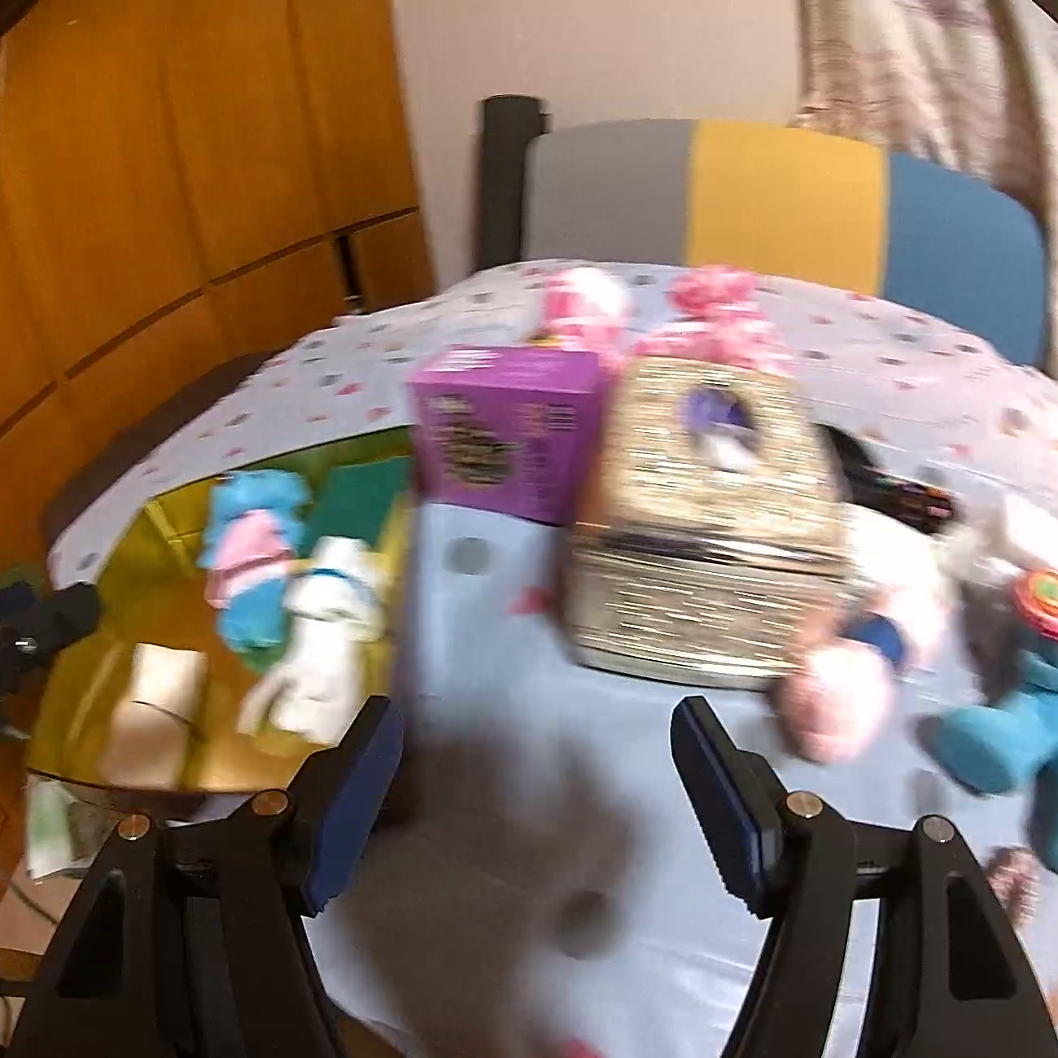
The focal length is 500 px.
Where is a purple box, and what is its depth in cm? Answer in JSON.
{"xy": [506, 430], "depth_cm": 29.5}
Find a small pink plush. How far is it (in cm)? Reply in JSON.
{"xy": [839, 699], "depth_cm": 18.9}
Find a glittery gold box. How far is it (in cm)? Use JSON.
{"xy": [709, 530], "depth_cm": 18.1}
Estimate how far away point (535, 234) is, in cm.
93.6
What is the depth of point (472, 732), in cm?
23.7
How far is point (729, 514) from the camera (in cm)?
18.3
